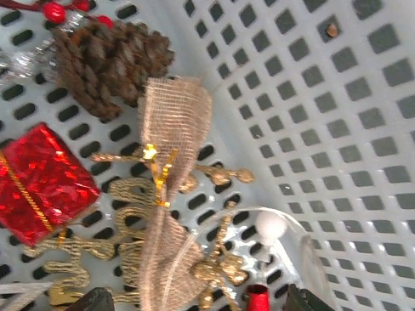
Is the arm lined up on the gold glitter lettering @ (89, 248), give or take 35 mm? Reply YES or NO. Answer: NO
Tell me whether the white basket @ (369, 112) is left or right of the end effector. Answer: Right
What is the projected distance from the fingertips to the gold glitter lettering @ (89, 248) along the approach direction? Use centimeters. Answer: 5.5 cm
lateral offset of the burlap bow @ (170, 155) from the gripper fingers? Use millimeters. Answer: 15 mm to the left
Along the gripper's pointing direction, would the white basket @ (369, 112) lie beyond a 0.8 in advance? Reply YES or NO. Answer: YES
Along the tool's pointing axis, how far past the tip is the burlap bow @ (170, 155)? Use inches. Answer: 2.6 in
